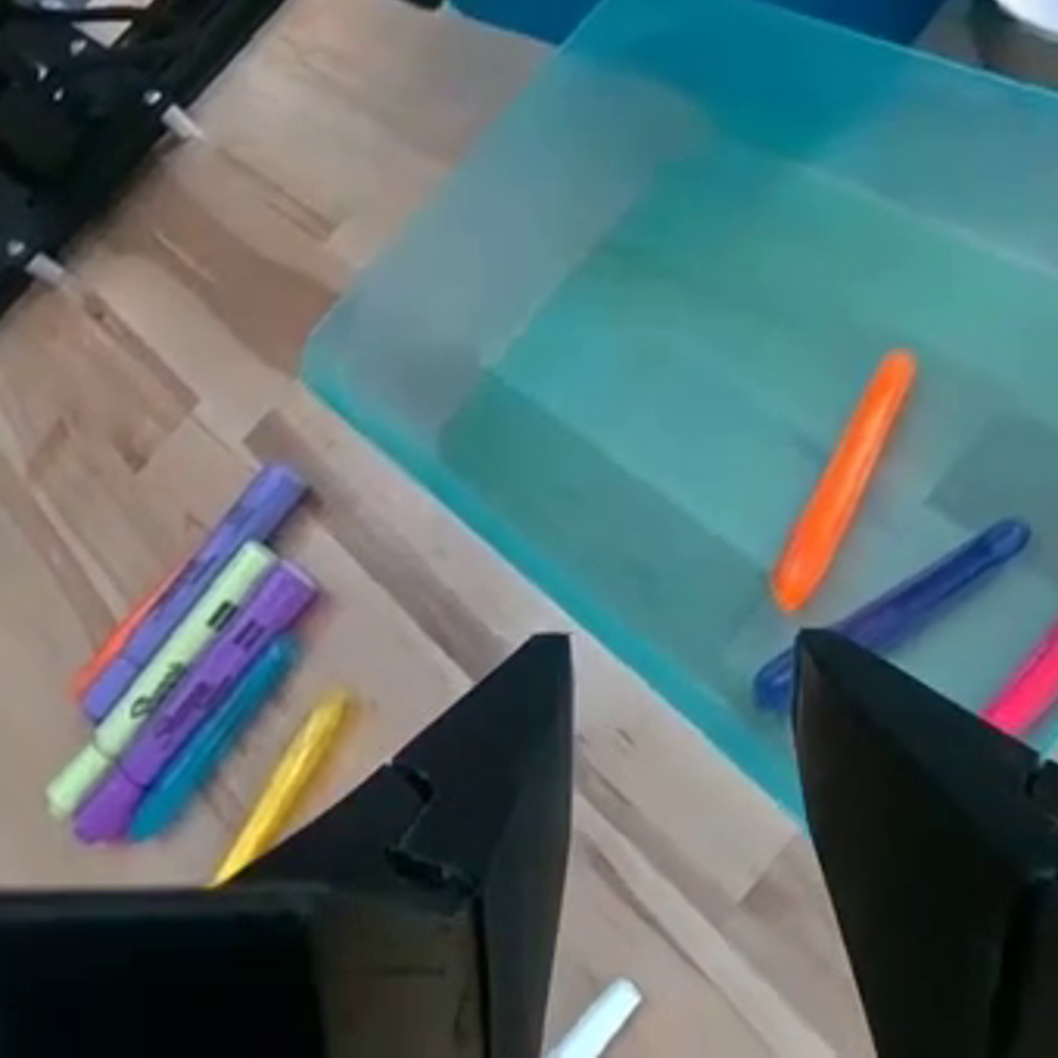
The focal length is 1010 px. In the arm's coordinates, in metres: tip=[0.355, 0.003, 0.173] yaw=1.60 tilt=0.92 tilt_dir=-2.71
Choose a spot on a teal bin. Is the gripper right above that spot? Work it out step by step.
Teal bin: pixel (891, 312)
Spot straight below the gripper: (971, 862)
Offset right in the picture: about 0.003 m
Offset up in the picture: about 0.169 m
Picture right, in the arm's axes = (cos(yaw), sin(yaw)) = (cos(1.60), sin(1.60)) = (-0.029, 1.000)
Picture up, in the arm's axes = (-sin(yaw), cos(yaw)) = (-1.000, -0.029)
Move = offset right * picture right + offset up * picture up = 0.003 * (-0.029, 1.000) + 0.169 * (-1.000, -0.029) = (-0.169, -0.002) m
Goal = tip + move = (0.355, 0.003) + (-0.169, -0.002) = (0.186, 0.001) m
Distance to move = sqrt((-0.169)^2 + (-0.002)^2) = 0.169 m
Lined up (within 0.02 m)? 0.169 >= 0.02, so no
